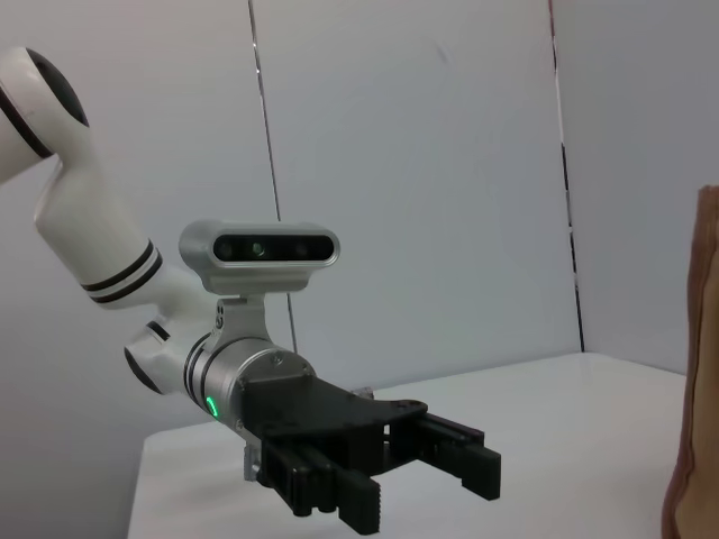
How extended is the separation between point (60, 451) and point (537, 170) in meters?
0.707

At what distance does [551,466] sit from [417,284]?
380mm

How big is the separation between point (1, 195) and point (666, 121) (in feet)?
2.468

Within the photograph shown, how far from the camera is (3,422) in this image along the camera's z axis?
794 millimetres

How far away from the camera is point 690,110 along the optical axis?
0.733 meters

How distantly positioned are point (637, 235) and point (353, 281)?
35.6 cm

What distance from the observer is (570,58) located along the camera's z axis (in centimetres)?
91.3

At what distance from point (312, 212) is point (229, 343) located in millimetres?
441

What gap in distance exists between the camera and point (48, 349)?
80.0 cm

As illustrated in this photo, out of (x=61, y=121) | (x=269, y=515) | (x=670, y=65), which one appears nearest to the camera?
(x=61, y=121)

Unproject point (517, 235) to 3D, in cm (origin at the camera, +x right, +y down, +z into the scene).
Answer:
(20.8, -5.0, 94.2)

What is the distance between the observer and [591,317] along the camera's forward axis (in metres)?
0.946

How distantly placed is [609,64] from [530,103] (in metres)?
0.121

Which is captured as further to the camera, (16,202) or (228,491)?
(16,202)

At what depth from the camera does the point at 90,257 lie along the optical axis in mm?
483

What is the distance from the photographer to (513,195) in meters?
0.937

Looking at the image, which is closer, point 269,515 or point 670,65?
point 269,515

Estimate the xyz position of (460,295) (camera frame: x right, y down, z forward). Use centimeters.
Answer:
(12.7, 3.4, 92.7)

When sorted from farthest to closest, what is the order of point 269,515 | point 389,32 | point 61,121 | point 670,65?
point 389,32 → point 670,65 → point 269,515 → point 61,121

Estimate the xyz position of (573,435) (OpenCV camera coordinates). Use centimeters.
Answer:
(19.2, 15.3, 63.7)

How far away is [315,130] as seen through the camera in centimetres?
85.8

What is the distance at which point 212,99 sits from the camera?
823 mm

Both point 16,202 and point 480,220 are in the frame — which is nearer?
point 16,202
